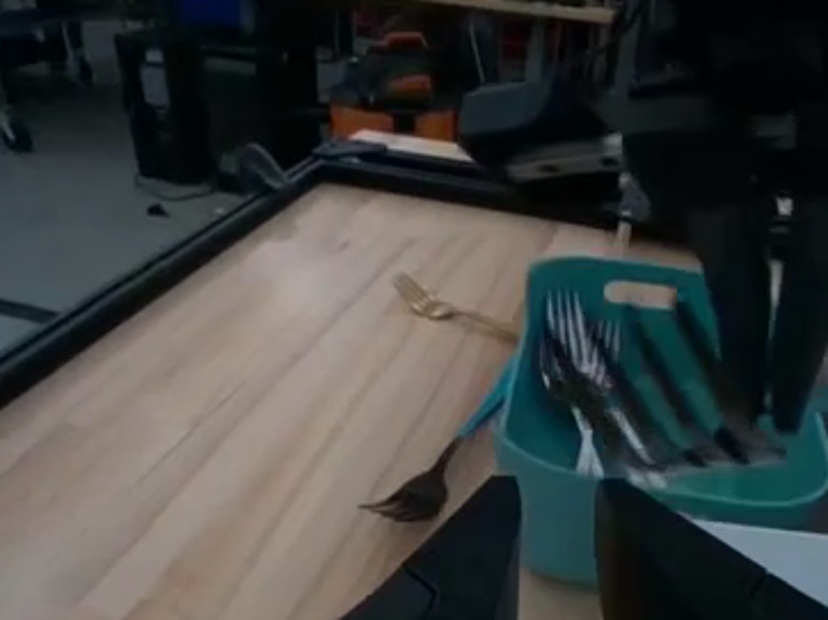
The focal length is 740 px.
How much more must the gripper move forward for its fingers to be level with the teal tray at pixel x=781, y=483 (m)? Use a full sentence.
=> The forward distance from the fingertips along the tool axis to the teal tray at pixel x=781, y=483 is 0.227 m.
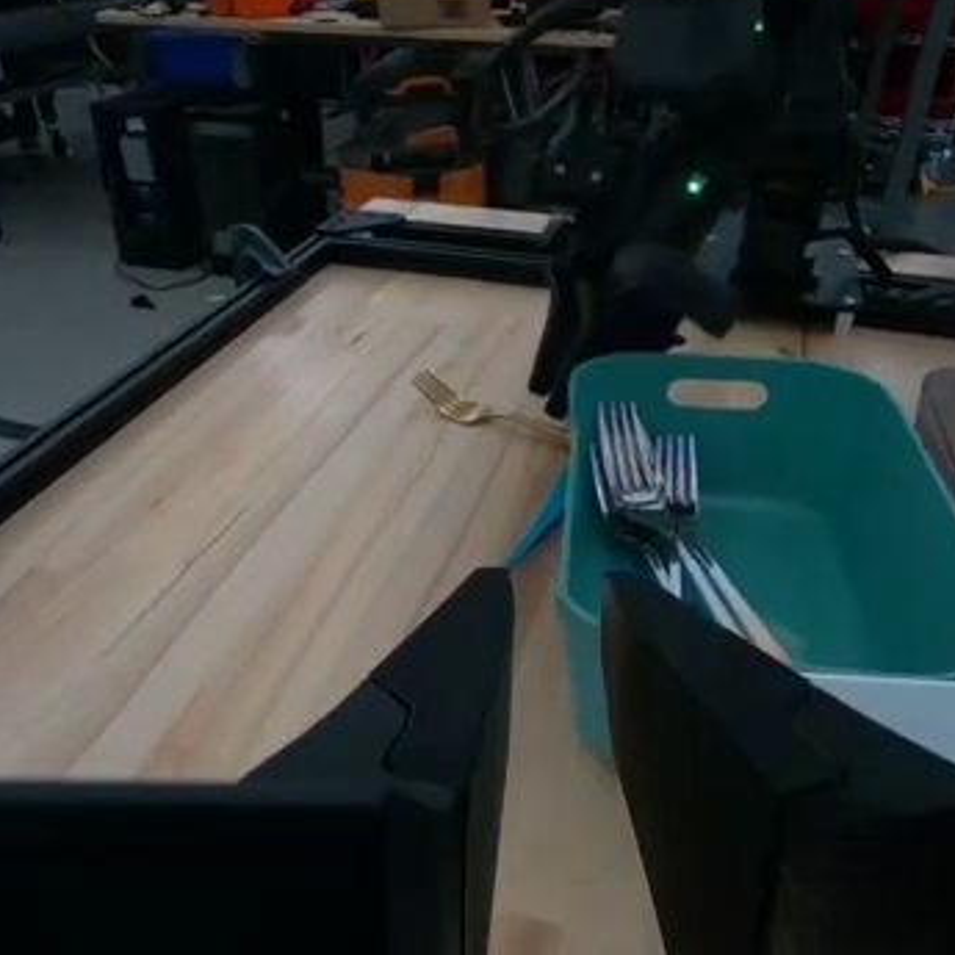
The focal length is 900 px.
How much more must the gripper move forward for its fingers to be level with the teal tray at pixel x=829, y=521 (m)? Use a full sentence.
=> The forward distance from the fingertips along the tool axis to the teal tray at pixel x=829, y=521 is 0.314 m.
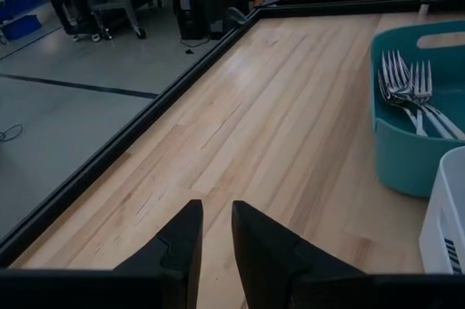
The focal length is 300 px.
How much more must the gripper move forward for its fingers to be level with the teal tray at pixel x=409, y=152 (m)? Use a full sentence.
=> The forward distance from the fingertips along the tool axis to the teal tray at pixel x=409, y=152 is 0.129 m.
